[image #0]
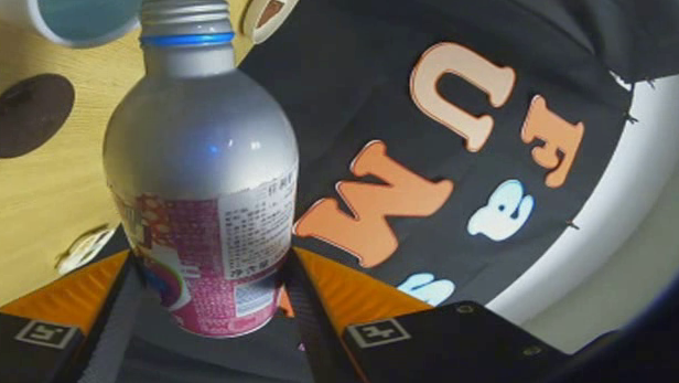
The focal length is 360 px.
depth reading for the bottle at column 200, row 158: 9.1cm
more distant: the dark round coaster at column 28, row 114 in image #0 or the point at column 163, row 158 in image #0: the dark round coaster at column 28, row 114 in image #0
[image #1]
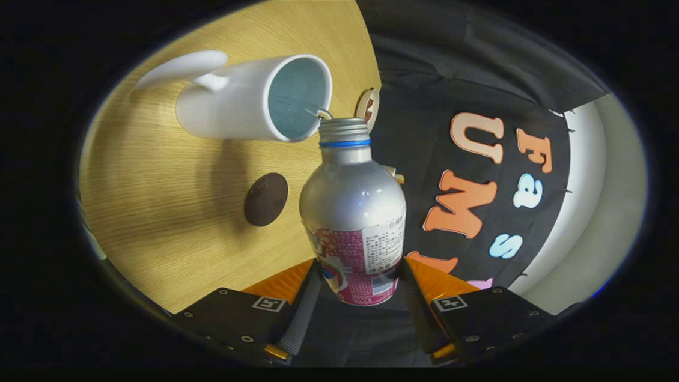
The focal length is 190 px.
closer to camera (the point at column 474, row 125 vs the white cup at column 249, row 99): the white cup at column 249, row 99
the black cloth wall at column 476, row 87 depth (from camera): 69.3cm
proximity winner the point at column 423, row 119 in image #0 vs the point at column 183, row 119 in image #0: the point at column 183, row 119 in image #0
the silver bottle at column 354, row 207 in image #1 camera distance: 9.8cm
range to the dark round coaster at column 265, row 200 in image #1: 28.0cm
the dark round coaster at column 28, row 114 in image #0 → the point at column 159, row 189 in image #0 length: 23.5cm
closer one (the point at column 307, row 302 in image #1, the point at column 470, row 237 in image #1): the point at column 307, row 302 in image #1
